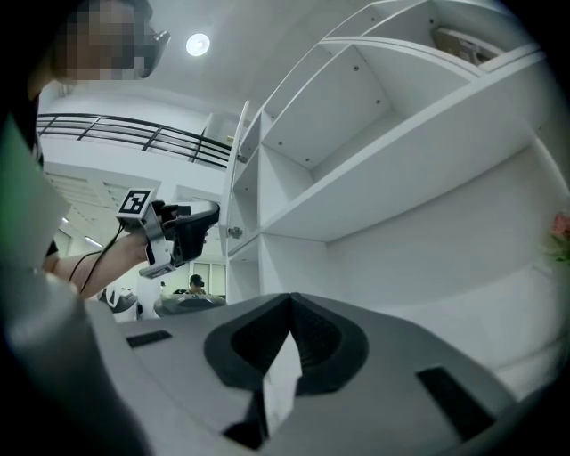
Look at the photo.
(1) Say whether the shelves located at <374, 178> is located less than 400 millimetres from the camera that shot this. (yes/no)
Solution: yes
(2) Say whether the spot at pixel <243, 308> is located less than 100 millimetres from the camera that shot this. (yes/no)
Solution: yes
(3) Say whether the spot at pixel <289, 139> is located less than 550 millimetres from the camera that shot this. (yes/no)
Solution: yes
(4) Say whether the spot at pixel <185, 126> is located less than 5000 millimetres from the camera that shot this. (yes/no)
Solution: yes
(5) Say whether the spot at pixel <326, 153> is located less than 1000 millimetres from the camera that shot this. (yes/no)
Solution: yes
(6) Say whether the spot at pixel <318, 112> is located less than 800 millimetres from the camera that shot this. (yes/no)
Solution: yes
